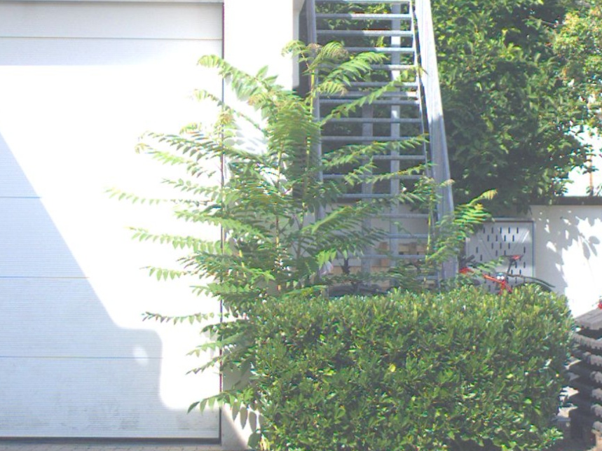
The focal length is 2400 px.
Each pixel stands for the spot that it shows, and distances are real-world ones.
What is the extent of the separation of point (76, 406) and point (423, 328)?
149 inches

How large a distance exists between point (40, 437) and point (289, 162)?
2.94m

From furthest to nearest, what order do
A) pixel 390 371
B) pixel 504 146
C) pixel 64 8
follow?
pixel 504 146 → pixel 64 8 → pixel 390 371

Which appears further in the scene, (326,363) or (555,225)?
(555,225)

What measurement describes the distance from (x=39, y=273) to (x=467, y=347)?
163 inches

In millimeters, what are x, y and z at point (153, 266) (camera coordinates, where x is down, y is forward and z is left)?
(315, 18490, 1132)

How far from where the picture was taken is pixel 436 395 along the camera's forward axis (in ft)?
51.9

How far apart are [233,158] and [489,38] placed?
35.6ft

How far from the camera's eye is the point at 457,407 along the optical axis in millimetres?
15823

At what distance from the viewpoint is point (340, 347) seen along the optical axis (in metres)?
15.8

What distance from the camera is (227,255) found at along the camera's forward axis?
1762 centimetres

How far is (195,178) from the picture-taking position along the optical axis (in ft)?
60.6

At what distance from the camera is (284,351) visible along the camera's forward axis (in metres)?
15.9

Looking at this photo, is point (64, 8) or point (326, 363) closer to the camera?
point (326, 363)

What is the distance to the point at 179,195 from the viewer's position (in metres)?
18.5

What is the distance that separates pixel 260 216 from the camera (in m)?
17.7

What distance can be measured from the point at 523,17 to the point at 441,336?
13.6m

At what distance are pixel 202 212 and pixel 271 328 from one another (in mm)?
1774

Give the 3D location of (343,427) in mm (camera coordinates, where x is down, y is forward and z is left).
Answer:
(1320, 15760, -279)

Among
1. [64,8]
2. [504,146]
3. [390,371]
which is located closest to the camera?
[390,371]

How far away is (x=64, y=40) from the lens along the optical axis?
18457 millimetres

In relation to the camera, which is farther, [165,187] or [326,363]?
[165,187]

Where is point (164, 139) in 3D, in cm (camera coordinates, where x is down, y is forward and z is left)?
(-65, 1837, 105)
